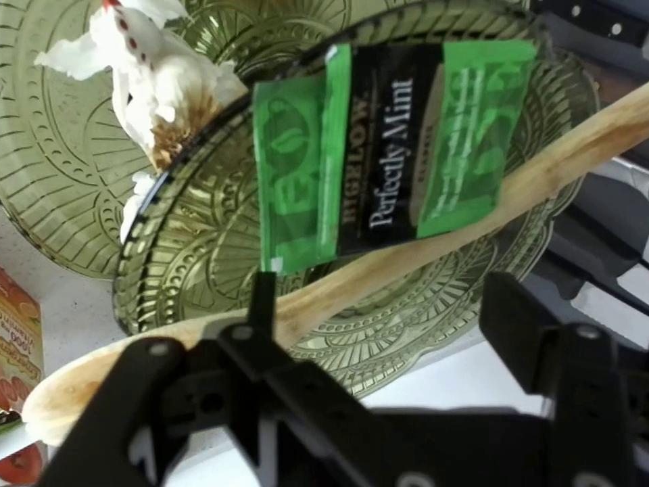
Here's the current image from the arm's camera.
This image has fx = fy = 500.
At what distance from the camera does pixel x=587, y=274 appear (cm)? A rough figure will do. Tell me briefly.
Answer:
46 cm.
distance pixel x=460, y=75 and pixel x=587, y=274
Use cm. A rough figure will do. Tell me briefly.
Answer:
Best guess: 38 cm.
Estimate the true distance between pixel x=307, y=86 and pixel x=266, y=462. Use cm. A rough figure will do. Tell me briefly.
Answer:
Roughly 10 cm.
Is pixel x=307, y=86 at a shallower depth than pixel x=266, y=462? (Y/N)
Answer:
N
